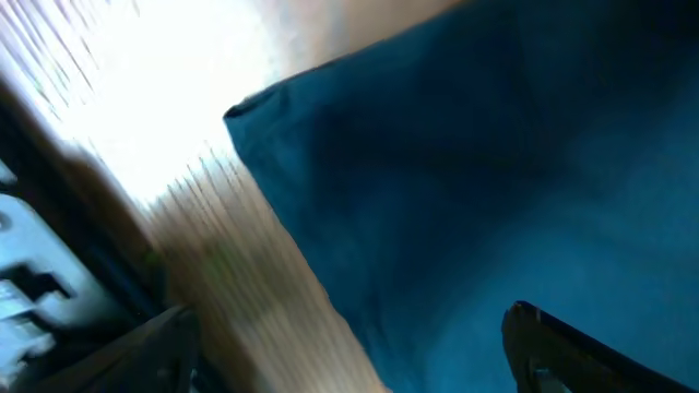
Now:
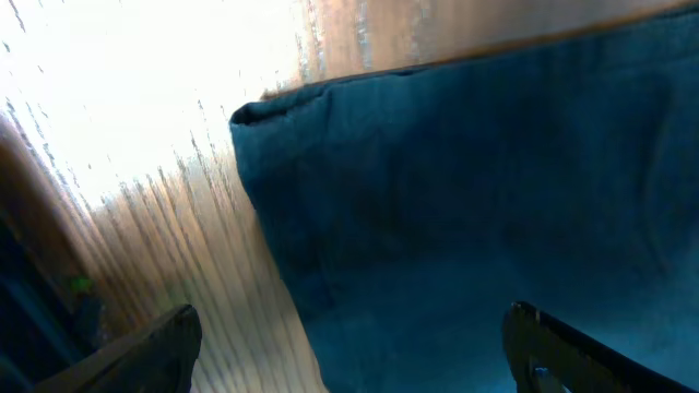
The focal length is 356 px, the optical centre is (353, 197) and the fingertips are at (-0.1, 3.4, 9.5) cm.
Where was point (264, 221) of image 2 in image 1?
[261, 186]
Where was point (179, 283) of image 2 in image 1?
[215, 246]
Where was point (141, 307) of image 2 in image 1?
[193, 270]
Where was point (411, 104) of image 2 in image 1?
[340, 85]
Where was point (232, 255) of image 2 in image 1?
[246, 218]
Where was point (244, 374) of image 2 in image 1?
[274, 313]
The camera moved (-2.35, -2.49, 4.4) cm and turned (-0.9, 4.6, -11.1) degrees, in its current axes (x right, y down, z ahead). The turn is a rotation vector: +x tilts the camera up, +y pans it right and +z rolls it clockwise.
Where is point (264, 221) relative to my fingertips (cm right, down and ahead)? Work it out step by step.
Same point in image 1: (261, 186)
Lens distortion: small
With the camera's turn undone = (261, 186) rotated by (0.9, -4.6, 11.1) degrees = (234, 159)
Shift in y = 159 - 221 = -62 px
Pixels from centre = 159 - 197 = -38 px
Depth = (focal length · move down - pixels from centre · move ahead) / shift = (356 · (-2.49) - (-38) · 4.4) / (-62) = (-886.44 - (-167.2)) / (-62) = -719.24 / (-62) = 11.6 cm
Right of the camera = (x - centre x) · depth / focal length = (264 - 353) · 11.6 / 356 = -2.9 cm
Down from the camera = (y - centre y) · depth / focal length = (221 - 197) · 11.6 / 356 = 0.8 cm
Offset = (right, down, depth) - fingertips = (-2.9, 0.8, 11.6) - (-0.1, 3.4, 9.5) = (-2.8, -2.6, 2.1) cm
Between the fingers? no
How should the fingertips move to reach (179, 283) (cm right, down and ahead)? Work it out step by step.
Same point in image 1: (215, 246)
Lens distortion: small
With the camera's turn undone = (215, 246) rotated by (0.9, -4.6, 11.1) degrees = (175, 211)
Shift in y = 211 - 283 = -72 px
Pixels from centre = 211 - 197 = 14 px
Depth = (focal length · move down - pixels from centre · move ahead) / shift = (356 · (-2.49) - 14 · 4.4) / (-72) = (-886.44 - 61.6) / (-72) = -948.04 / (-72) = 13.2 cm
Right of the camera = (x - centre x) · depth / focal length = (179 - 353) · 13.2 / 356 = -6.5 cm
Down from the camera = (y - centre y) · depth / focal length = (283 - 197) · 13.2 / 356 = 3.2 cm
Offset = (right, down, depth) - fingertips = (-6.5, 3.2, 13.2) - (-0.1, 3.4, 9.5) = (-6.4, -0.2, 3.7) cm
Between the fingers? no
